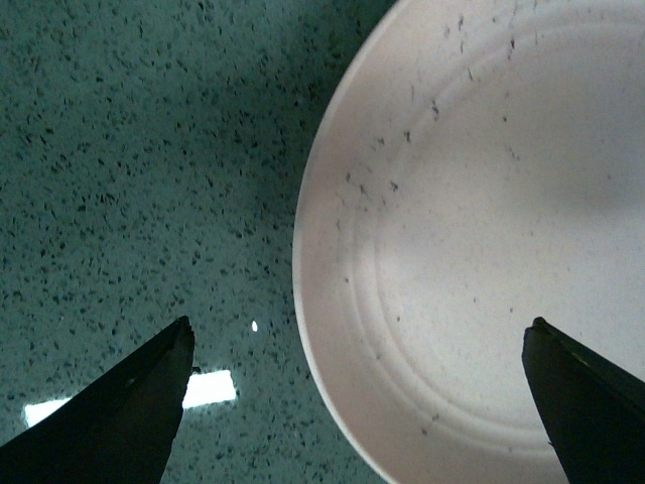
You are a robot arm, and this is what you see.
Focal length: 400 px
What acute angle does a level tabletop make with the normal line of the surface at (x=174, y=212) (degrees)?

Approximately 90 deg.

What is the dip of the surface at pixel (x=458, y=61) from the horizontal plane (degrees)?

Approximately 26 deg.

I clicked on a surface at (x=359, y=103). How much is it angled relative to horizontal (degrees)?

Approximately 58 deg.

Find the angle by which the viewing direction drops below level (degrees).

Approximately 80 deg.

